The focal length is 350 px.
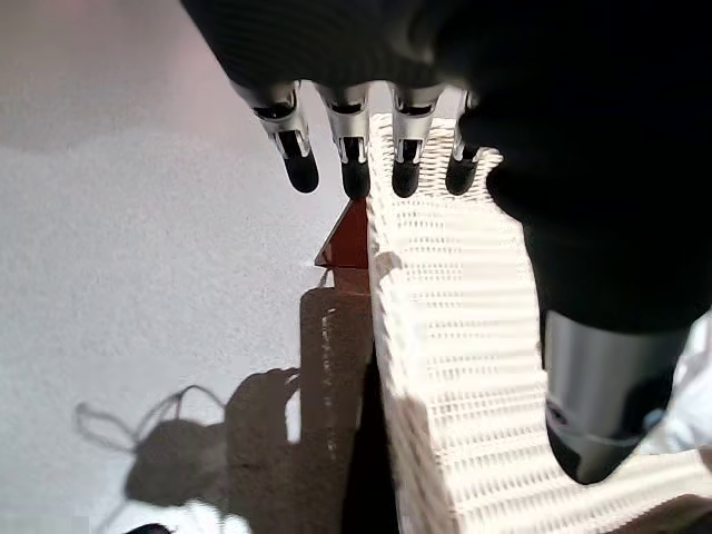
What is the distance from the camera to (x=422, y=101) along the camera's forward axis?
123mm

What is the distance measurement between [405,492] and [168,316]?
0.469 meters

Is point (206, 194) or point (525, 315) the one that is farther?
point (206, 194)

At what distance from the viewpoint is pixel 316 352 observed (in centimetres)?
55.2

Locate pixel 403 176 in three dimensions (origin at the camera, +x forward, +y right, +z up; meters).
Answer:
(0.177, 0.020, 0.056)

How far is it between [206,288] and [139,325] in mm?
102

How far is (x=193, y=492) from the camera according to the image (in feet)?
1.444

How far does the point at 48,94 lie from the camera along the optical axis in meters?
0.636

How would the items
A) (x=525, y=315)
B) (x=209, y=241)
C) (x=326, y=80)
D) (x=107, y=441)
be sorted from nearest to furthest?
(x=326, y=80) < (x=525, y=315) < (x=107, y=441) < (x=209, y=241)

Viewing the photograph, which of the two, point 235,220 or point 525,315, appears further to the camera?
point 235,220

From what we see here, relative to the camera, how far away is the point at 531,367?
287 mm

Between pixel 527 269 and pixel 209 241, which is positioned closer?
pixel 527 269

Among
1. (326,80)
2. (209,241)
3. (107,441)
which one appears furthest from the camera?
(209,241)

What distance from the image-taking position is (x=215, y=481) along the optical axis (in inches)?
17.75

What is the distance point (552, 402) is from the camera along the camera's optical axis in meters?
0.086

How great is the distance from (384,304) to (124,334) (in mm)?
445

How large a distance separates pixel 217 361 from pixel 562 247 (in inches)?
20.66

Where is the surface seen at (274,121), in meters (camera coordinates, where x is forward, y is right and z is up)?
(0.122, -0.031, 0.058)

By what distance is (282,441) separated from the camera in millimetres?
489

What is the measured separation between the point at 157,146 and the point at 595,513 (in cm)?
78.8

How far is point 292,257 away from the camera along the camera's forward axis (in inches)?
23.92

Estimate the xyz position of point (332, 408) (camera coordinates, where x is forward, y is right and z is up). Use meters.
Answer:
(0.524, -0.048, -0.184)

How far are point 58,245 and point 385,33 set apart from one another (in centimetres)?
65.5
